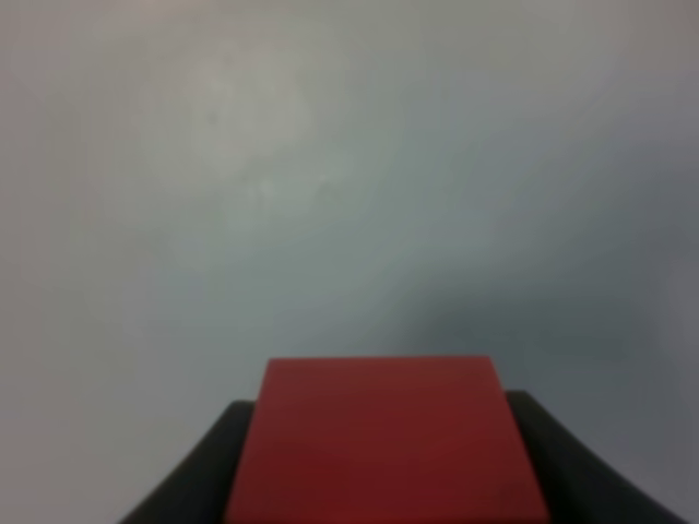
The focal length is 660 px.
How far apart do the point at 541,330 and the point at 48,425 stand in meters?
0.17

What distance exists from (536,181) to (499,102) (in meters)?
0.03

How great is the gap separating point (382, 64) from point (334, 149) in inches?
1.15

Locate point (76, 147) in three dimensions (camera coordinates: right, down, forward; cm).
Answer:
(-8.9, -3.7, 21.8)

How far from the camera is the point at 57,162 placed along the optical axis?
21.8 centimetres

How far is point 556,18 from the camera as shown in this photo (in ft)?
0.65

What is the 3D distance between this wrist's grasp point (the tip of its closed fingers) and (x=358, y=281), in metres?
0.10

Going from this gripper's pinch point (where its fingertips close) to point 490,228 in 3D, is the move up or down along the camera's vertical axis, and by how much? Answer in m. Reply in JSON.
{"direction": "up", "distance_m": 0.041}

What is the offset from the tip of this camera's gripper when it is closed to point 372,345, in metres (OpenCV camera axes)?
(0.004, -0.003, 0.099)

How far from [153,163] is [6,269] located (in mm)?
60

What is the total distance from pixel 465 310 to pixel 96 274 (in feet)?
0.40

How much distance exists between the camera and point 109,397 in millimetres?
227

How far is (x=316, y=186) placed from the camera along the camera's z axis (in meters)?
0.21

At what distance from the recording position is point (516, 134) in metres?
0.20

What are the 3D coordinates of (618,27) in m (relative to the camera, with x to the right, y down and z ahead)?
(0.078, -0.069, 0.197)

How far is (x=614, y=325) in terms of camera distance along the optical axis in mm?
212

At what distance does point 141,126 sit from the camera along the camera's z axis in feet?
0.72

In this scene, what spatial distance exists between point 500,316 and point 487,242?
2.4cm

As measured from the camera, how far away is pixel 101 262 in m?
0.22

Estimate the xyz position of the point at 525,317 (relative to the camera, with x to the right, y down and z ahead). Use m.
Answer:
(0.056, 0.017, 0.214)

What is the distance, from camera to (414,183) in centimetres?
20.9

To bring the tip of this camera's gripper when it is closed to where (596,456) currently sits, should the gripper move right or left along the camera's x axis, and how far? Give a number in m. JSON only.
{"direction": "right", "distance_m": 0.037}
